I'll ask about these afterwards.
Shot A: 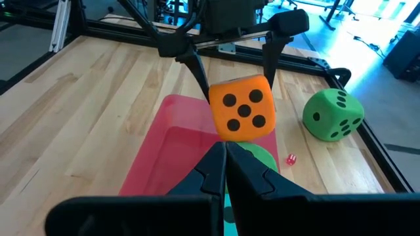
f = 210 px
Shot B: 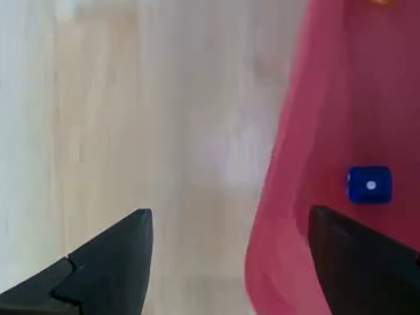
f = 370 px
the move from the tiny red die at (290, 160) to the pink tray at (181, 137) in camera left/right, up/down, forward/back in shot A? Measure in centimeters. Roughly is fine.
left: 19 cm, up: 4 cm, forward: 1 cm
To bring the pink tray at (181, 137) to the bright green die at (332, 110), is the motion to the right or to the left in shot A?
right
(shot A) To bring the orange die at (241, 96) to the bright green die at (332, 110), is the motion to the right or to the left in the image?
right
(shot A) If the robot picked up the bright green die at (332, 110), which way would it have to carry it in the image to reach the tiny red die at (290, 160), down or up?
down
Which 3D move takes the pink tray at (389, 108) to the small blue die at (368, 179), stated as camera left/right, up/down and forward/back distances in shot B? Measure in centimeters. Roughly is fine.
left: 1 cm, down: 3 cm, back: 0 cm
